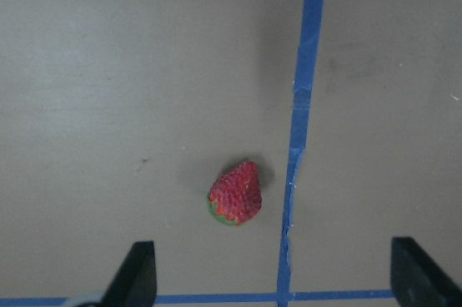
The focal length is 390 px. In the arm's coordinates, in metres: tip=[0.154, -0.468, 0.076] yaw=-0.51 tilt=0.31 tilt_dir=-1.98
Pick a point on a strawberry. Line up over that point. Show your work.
Strawberry: at (235, 200)
Spot straight below the gripper: (257, 150)
Error right in the picture ≈ -0.014 m
Error up in the picture ≈ -0.017 m
Picture right, in the arm's axes = (cos(yaw), sin(yaw)) = (cos(-0.51), sin(-0.51)) = (0.873, -0.488)
Picture up, in the arm's axes = (-sin(yaw), cos(yaw)) = (0.488, 0.873)
Move = error right * picture right + error up * picture up = -0.014 * (0.873, -0.488) + (-0.017) * (0.488, 0.873) = (-0.021, -0.008) m
Goal = tip + move = (0.154, -0.468) + (-0.021, -0.008) = (0.133, -0.476) m
Length of the move = sqrt((-0.021)^2 + (-0.008)^2) = 0.022 m
Lined up already (within 0.02 m)? 0.022 >= 0.02, so no
